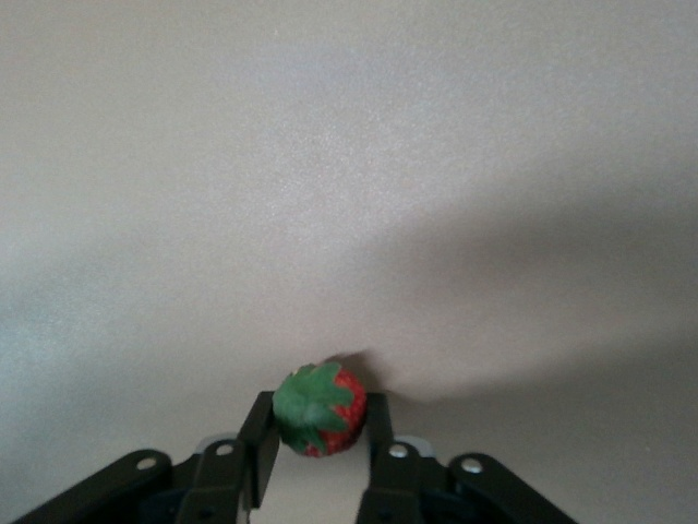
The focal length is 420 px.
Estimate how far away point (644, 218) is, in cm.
12.4
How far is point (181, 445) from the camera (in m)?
0.19
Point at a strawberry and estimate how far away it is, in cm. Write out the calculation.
Pixel: (321, 399)
Edges: (275, 415), (366, 405)
Size in the image = √((366 - 275)² + (415 - 405)²) = 92 px
Physical size ≈ 3.0 cm
Distance = focal length · physical size / size in the image = 420 · 3.0 / 92 = 13.7 cm
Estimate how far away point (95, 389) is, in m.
0.20
